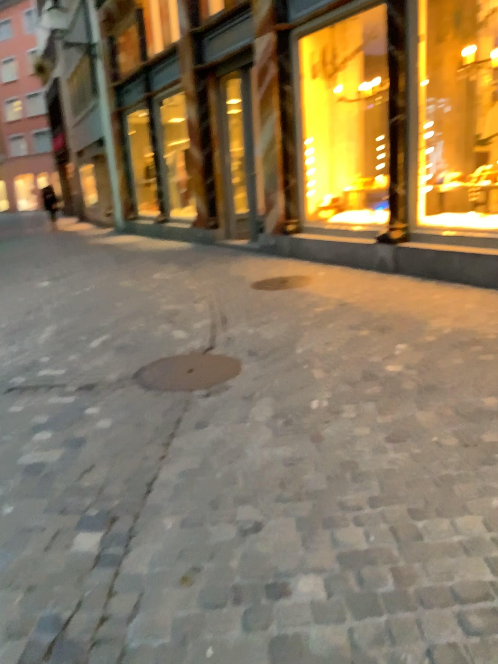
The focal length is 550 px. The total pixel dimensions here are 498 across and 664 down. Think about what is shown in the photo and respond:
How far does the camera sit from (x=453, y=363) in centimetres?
338

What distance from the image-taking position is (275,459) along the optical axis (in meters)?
2.50

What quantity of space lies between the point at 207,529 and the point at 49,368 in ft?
7.47

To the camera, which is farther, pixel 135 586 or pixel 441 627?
pixel 135 586

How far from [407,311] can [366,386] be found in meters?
1.59

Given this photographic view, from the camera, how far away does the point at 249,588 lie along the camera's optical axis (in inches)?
68.1

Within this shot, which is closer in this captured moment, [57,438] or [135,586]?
[135,586]

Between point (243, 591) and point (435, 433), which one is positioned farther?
point (435, 433)

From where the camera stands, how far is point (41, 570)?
187cm

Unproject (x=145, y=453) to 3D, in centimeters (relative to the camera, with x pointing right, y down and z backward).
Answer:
(-49, 62, -265)

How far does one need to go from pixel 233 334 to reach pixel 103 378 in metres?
1.19

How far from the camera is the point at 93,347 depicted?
14.1 feet

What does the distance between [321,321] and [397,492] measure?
8.20 ft

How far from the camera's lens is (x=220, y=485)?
233cm

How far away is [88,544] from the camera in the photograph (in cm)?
200

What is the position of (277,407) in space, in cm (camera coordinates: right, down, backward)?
(16, 45, -305)

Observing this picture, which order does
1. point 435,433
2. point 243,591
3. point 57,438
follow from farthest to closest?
point 57,438
point 435,433
point 243,591

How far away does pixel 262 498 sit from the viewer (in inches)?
86.7

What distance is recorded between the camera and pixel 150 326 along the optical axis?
15.7ft

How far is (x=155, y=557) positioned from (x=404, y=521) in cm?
88

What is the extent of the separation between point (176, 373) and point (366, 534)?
204 centimetres

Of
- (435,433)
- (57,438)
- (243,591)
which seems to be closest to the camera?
(243,591)

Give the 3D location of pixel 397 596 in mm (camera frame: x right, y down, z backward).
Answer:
(439, 801, -1633)
